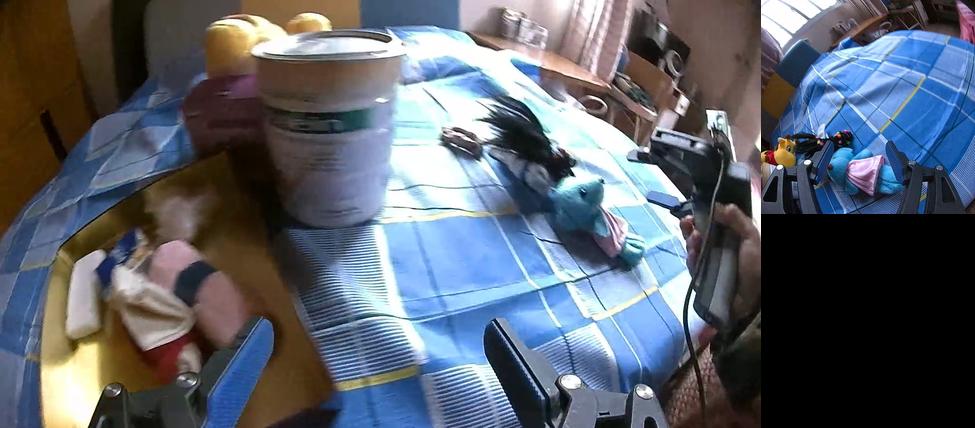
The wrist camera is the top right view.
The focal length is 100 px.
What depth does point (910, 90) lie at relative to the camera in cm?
20.9

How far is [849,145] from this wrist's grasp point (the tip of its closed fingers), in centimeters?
11.0

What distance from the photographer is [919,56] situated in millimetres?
238

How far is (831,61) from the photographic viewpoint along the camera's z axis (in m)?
0.531

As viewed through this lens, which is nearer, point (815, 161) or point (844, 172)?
point (815, 161)

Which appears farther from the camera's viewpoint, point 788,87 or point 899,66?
point 788,87

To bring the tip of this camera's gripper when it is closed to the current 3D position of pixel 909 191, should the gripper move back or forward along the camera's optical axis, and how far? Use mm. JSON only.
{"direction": "back", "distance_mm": 82}

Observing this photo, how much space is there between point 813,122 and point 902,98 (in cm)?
33.5

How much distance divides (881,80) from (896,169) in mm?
226

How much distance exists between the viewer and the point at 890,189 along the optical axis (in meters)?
0.106

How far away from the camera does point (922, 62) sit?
0.732ft

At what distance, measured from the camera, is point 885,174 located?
0.124 m

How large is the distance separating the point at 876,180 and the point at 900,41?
16.69 inches

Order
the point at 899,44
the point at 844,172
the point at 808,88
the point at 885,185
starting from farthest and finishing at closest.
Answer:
1. the point at 808,88
2. the point at 899,44
3. the point at 844,172
4. the point at 885,185

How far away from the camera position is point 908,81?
0.219 m

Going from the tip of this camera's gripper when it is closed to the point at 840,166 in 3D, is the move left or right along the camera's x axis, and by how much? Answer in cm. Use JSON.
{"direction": "left", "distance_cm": 3.6}

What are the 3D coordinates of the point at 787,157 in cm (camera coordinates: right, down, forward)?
(-29.9, 18.6, 25.5)

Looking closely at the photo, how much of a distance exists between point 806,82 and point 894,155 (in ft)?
1.976

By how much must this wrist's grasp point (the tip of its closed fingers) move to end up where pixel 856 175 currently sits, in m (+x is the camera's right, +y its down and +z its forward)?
(-0.006, 0.059, 0.005)

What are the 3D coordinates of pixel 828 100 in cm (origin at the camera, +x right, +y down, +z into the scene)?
(-14.7, -2.7, 36.2)

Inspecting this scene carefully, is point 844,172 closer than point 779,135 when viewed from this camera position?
Yes

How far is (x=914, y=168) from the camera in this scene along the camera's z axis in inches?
2.60

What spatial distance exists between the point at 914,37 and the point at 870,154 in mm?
414

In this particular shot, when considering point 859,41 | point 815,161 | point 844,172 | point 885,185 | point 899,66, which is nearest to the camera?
point 815,161

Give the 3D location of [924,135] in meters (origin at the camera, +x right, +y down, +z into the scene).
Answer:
(0.097, 0.046, 0.149)

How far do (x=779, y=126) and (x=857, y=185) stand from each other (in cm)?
79.7

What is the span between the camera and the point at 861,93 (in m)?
0.275
